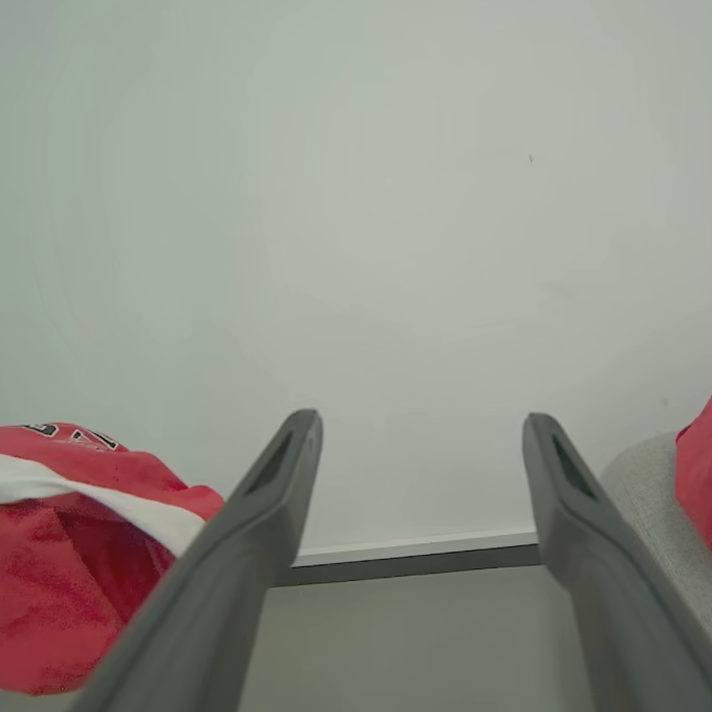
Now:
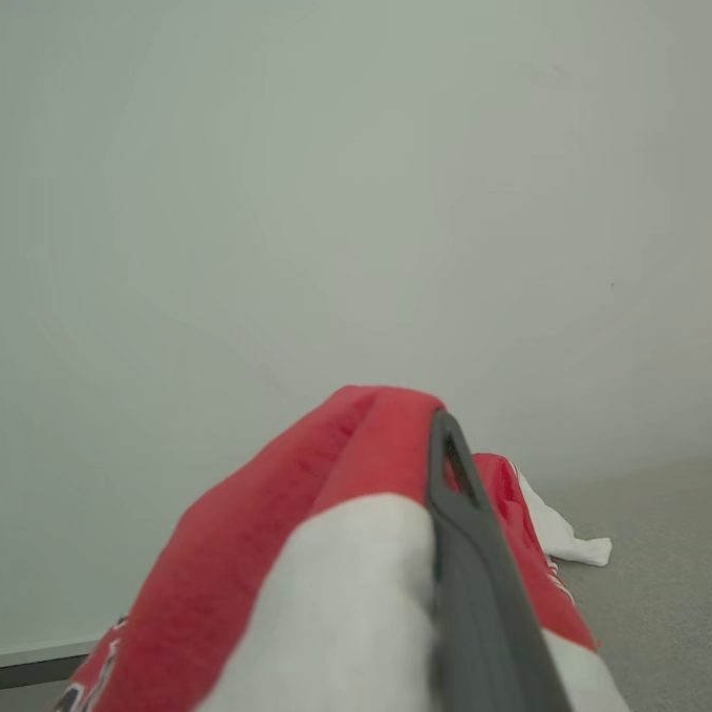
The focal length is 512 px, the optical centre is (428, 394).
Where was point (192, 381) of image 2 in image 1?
[474, 294]
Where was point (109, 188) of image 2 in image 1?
[389, 101]
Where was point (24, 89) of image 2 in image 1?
[306, 15]
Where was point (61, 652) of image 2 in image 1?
[369, 554]
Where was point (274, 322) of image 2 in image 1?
[554, 221]
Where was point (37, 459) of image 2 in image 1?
[343, 380]
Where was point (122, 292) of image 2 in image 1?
[406, 209]
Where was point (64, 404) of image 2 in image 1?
[362, 327]
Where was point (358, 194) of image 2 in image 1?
[647, 51]
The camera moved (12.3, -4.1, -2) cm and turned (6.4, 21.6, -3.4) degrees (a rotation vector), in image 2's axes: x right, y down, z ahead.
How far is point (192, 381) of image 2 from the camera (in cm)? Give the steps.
In image 1: (474, 294)
Lens distortion: small
Without the rotation = (474, 294) rotated by (-6.4, -21.6, 3.4) degrees = (282, 348)
Parallax in x = 282 − 192 = 90 px
Pixels from centre = 282 − 428 = -146 px
Depth = (focal length × move right − pixels from centre × move ahead) / parallax = (512 × 12.3 − (-146) × (-2)) / 90 = (6297.6 − 292) / 90 = 6005.6 / 90 = 66.7 cm
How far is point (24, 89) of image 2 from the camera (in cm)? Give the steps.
In image 1: (306, 15)
Lens distortion: too large to triangulate
Estimated depth ≈ 53.5 cm
